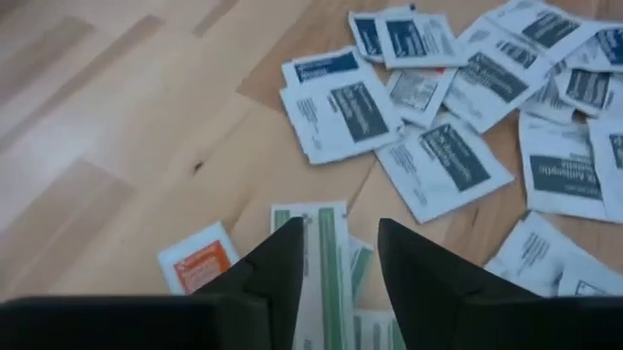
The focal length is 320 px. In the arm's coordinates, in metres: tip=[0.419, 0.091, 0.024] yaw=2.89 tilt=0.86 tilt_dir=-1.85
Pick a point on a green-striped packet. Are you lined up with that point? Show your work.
Green-striped packet: pixel (321, 258)
Going straight down, the gripper lands at: (333, 255)
Offset right in the picture ≈ -0.005 m
Offset up in the picture ≈ -0.001 m
Picture right, in the arm's axes = (cos(yaw), sin(yaw)) = (cos(2.89), sin(2.89)) = (-0.969, 0.249)
Picture up, in the arm's axes = (-sin(yaw), cos(yaw)) = (-0.249, -0.969)
Move = offset right * picture right + offset up * picture up = -0.005 * (-0.969, 0.249) + (-0.001) * (-0.249, -0.969) = (0.005, 0.000) m
Goal = tip + move = (0.419, 0.091) + (0.005, 0.000) = (0.424, 0.091) m
Distance to move = sqrt(0.005^2 + 0.000^2) = 0.005 m
Lined up (within 0.02 m)? 0.005 < 0.02, so yes
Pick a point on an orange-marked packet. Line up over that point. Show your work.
Orange-marked packet: pixel (200, 258)
Going straight down, the gripper lands at: (333, 255)
Offset right in the picture ≈ -0.059 m
Offset up in the picture ≈ -0.002 m
Picture right, in the arm's axes = (cos(yaw), sin(yaw)) = (cos(2.89), sin(2.89)) = (-0.969, 0.249)
Picture up, in the arm's axes = (-sin(yaw), cos(yaw)) = (-0.249, -0.969)
Move = offset right * picture right + offset up * picture up = -0.059 * (-0.969, 0.249) + (-0.002) * (-0.249, -0.969) = (0.058, -0.013) m
Goal = tip + move = (0.419, 0.091) + (0.058, -0.013) = (0.477, 0.078) m
Distance to move = sqrt(0.058^2 + (-0.013)^2) = 0.059 m
Already lined up (within 0.02 m)? 0.059 >= 0.02, so no
